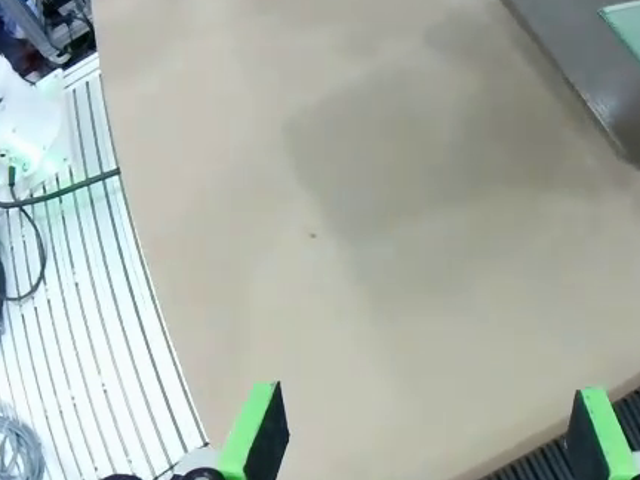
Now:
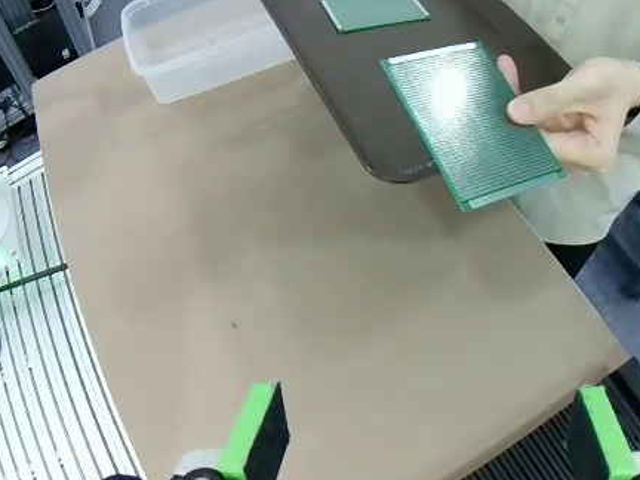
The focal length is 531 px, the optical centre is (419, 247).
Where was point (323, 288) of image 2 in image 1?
[419, 196]
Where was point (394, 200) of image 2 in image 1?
[503, 101]
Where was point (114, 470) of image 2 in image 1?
[164, 398]
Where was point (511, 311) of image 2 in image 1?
[634, 238]
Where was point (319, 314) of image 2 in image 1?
[412, 227]
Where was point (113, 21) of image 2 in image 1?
out of view
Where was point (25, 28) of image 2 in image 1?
out of view
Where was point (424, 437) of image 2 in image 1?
[528, 379]
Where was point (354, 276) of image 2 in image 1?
[456, 184]
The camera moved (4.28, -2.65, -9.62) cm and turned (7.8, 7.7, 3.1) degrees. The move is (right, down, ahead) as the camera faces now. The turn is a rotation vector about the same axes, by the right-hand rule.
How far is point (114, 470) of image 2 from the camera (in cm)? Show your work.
Match in image 1: (164, 398)
Lens distortion: too large to triangulate
Estimated depth: about 63.6 cm
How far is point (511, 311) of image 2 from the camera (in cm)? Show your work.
Match in image 1: (634, 238)
Lens distortion: too large to triangulate
Estimated depth: about 67.1 cm
